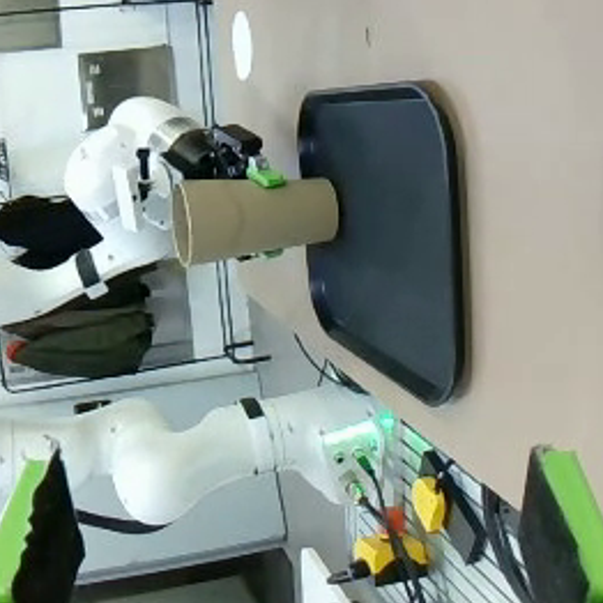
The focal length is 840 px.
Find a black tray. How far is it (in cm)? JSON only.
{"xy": [390, 295], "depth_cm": 75.4}
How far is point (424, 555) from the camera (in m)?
1.09
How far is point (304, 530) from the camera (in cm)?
443.0
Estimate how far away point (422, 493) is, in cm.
101.2
